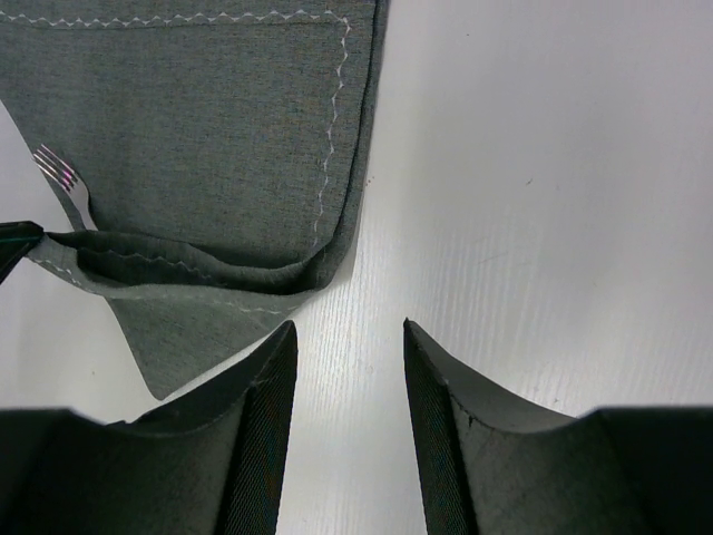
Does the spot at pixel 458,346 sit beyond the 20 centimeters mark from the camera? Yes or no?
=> Yes.
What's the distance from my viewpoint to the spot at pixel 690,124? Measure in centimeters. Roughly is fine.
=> 23 centimeters.
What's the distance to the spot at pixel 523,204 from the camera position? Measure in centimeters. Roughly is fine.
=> 27 centimeters.
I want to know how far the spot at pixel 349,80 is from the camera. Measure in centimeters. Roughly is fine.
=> 30 centimeters.
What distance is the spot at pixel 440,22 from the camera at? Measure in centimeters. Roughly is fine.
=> 28 centimeters.
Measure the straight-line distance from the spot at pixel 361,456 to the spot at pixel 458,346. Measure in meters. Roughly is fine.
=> 0.12 meters.
